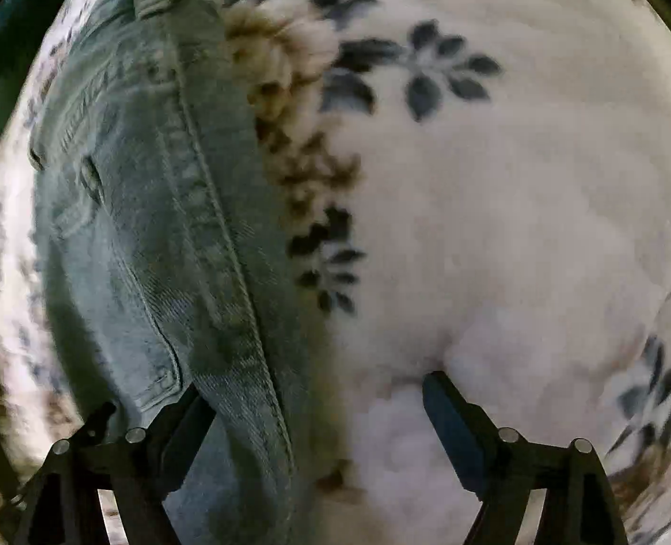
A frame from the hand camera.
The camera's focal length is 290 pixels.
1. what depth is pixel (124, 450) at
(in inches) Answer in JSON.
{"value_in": 2.2}
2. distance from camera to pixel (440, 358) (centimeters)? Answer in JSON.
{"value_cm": 11.0}
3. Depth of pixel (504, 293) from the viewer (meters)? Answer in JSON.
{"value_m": 0.102}
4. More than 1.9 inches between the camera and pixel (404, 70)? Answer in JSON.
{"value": true}
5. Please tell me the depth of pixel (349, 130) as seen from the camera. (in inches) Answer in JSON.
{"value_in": 4.5}
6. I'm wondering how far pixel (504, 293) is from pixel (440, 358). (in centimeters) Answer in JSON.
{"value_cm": 3.7}
